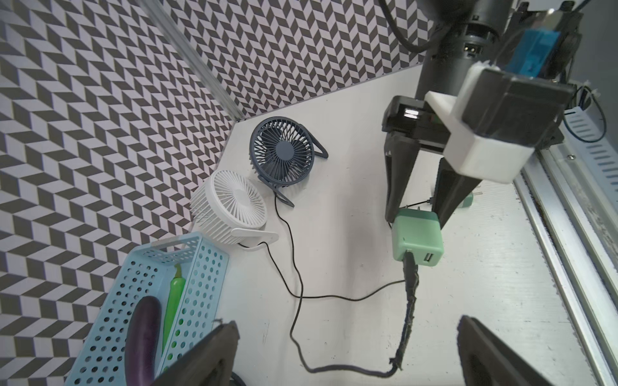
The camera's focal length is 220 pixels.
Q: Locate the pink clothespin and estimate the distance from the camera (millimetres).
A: This image doesn't seem to have a pink clothespin in it.
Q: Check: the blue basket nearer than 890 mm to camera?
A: Yes
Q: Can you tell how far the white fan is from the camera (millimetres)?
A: Roughly 373 mm from the viewpoint.
